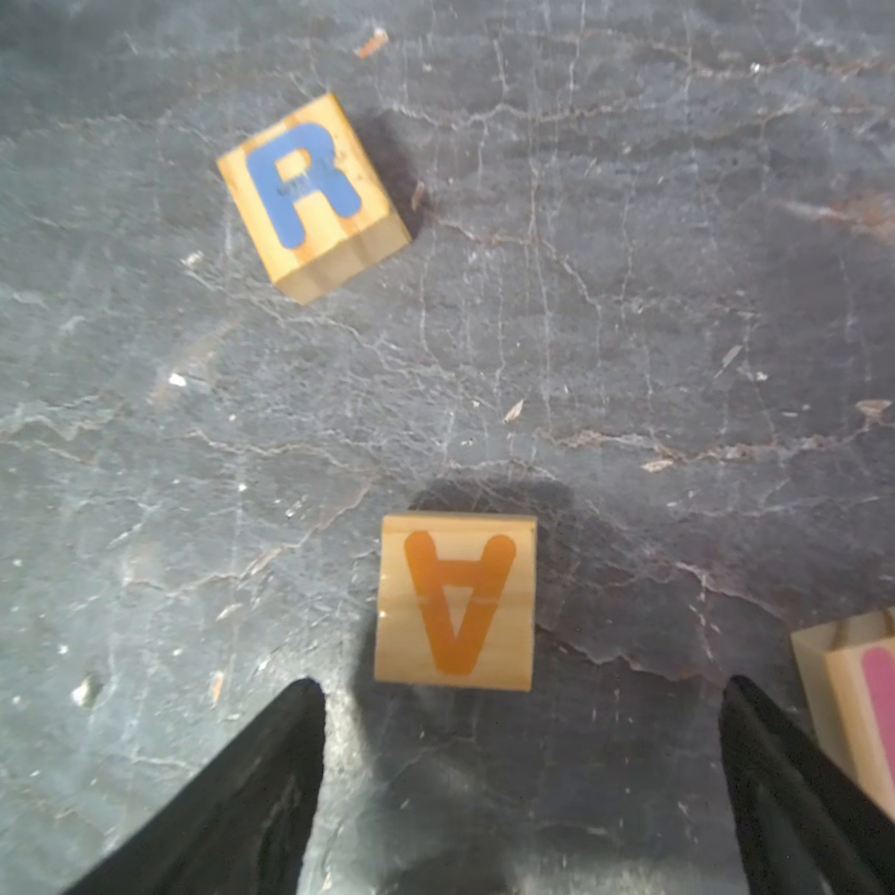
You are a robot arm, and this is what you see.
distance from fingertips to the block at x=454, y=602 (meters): 0.025
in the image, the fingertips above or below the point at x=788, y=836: above
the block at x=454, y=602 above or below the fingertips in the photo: above
